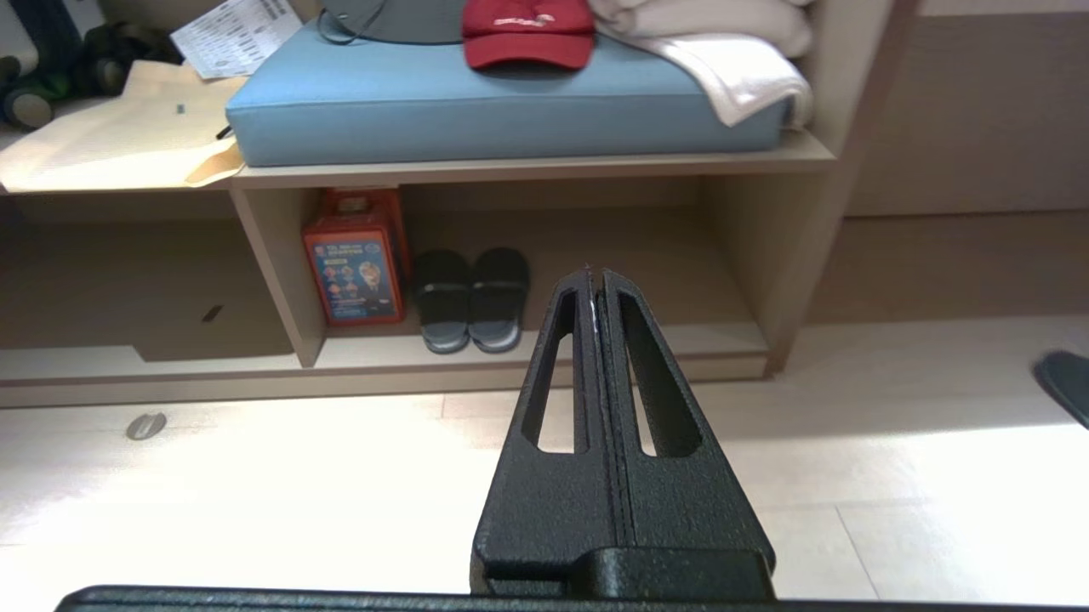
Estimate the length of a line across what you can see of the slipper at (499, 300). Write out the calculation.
Physical size ≈ 9.9 cm
Edges: (469, 297), (524, 303)
Apparent size = √((524 - 469)² + (303 - 297)²) = 55 px
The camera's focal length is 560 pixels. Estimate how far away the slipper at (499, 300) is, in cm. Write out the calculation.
Distance = focal length × physical size / apparent size = 560 × 9.9 / 55 = 100.8 cm
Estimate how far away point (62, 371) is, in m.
0.93
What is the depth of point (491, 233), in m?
1.23
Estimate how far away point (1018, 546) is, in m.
0.76
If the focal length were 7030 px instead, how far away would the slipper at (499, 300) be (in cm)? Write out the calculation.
Distance = focal length × physical size / apparent size = 7030 × 9.9 / 55 = 1265.4 cm
